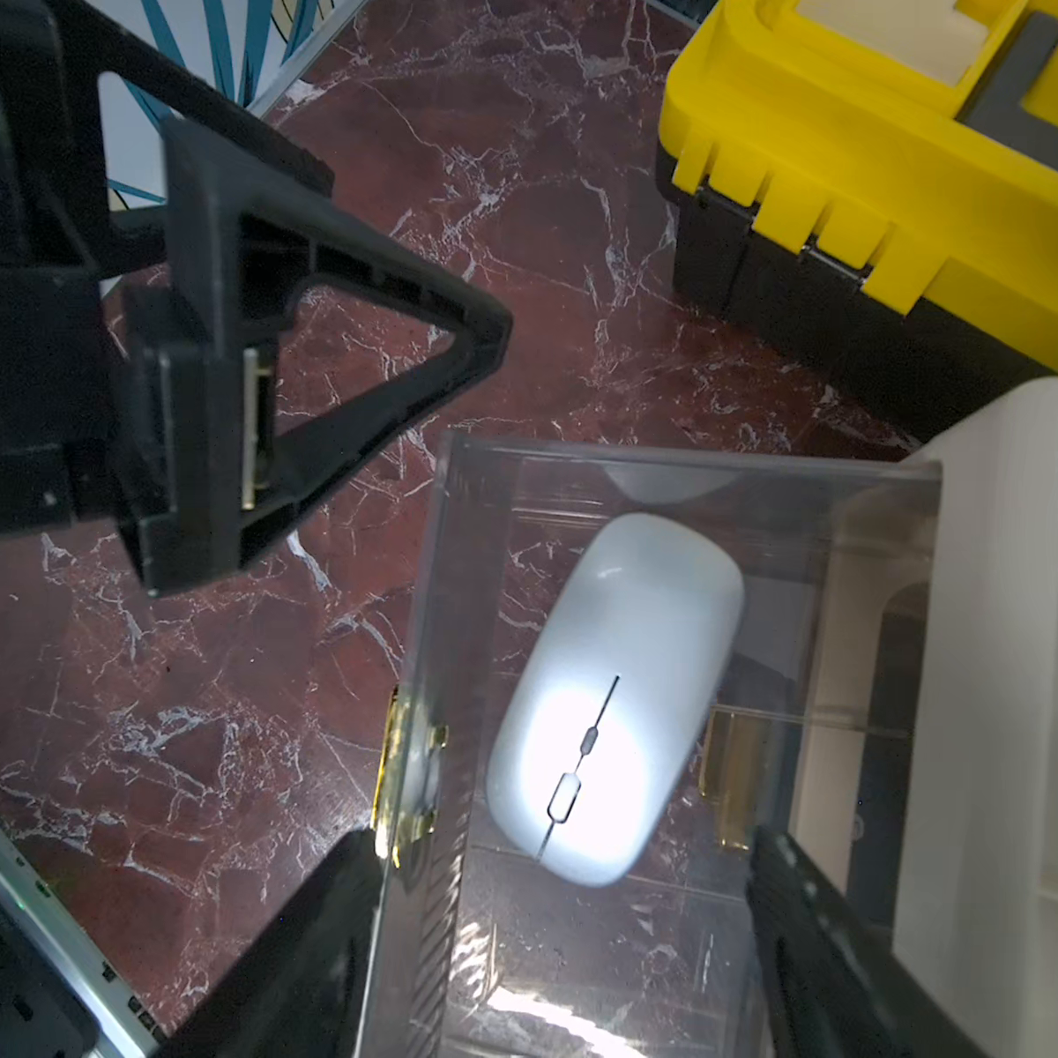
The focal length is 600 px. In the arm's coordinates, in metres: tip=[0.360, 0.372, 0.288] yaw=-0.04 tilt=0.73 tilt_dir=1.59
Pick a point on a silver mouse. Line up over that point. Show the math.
Silver mouse: at (620, 697)
Going straight down, the gripper lands at: (578, 782)
Error right in the image ≈ 0.013 m
Error up in the image ≈ 0.024 m
Image right, in the arm's axes = (cos(yaw), sin(yaw)) = (cos(-0.04), sin(-0.04)) = (0.999, -0.040)
Image up, in the arm's axes = (-sin(yaw), cos(yaw)) = (0.040, 0.999)
Move = error right * image right + error up * image up = 0.013 * (0.999, -0.040) + 0.024 * (0.040, 0.999) = (0.014, 0.023) m
Target = tip + move = (0.360, 0.372) + (0.014, 0.023) = (0.374, 0.395) m
Distance to move = sqrt(0.014^2 + 0.023^2) = 0.027 m
Lined up before moving (within 0.02 m)? 0.027 >= 0.02, so no
